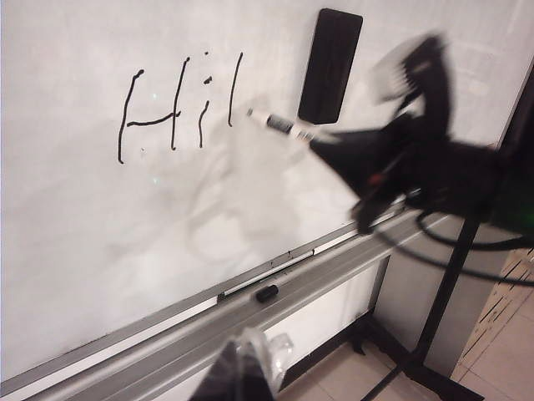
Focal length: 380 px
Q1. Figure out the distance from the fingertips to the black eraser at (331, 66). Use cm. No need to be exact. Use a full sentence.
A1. Measured at the fingertips, my distance to the black eraser at (331, 66) is 40 cm.

